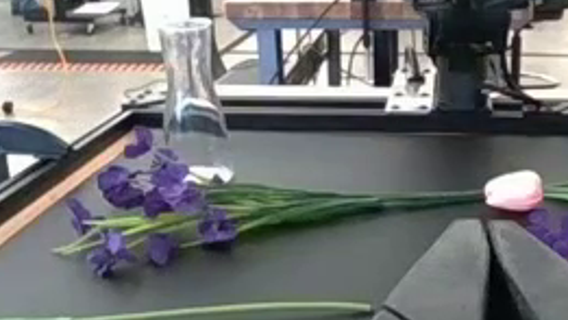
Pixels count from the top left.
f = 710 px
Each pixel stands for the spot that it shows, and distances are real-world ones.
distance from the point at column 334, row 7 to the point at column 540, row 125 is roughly 114.7 centimeters
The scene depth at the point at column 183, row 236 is 55.0 centimeters.
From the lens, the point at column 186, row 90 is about 63.5 centimeters away.
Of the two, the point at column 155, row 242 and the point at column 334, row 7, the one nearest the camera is the point at column 155, row 242.
